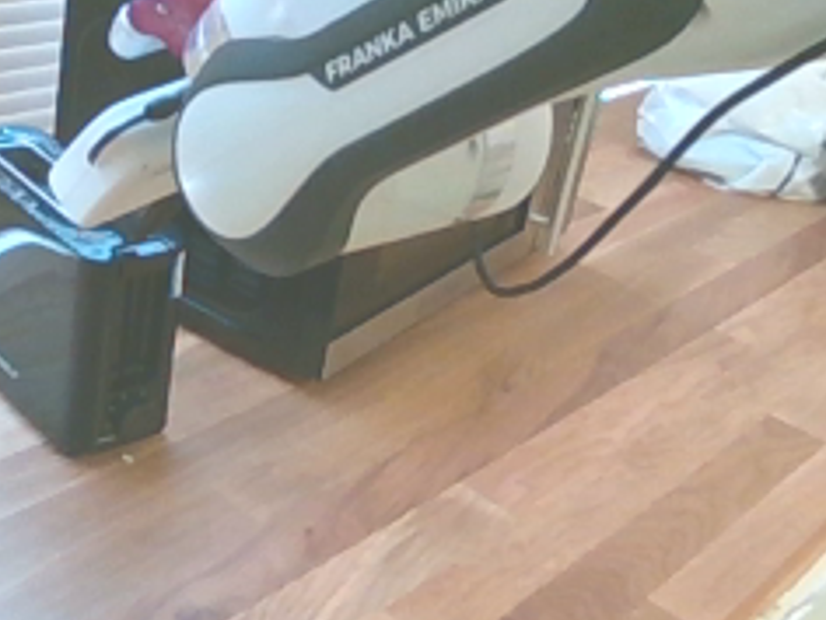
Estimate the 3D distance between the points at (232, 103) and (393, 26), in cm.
8.4
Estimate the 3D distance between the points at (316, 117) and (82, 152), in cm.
20.7
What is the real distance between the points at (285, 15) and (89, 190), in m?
0.140
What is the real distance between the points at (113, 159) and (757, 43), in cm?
33.9
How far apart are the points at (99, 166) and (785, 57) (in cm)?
35.0
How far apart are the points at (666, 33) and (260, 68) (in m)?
0.167
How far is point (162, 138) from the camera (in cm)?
69.4
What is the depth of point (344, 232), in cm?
56.6
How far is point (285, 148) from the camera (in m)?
0.542
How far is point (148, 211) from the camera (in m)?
0.814
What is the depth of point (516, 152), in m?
0.615
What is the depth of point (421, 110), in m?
0.499
